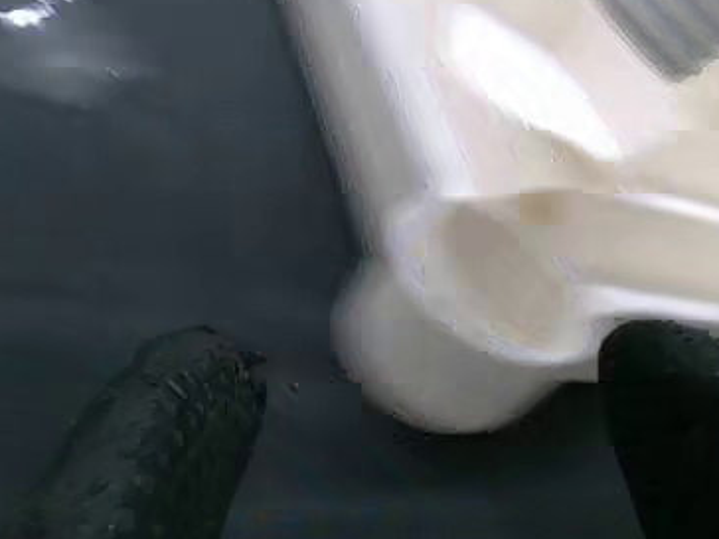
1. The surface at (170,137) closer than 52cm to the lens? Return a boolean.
true
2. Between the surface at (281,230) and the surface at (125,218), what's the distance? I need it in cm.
approximately 4.2cm
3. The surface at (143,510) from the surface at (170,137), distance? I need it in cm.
approximately 18.7cm
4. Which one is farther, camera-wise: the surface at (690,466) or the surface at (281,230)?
the surface at (281,230)
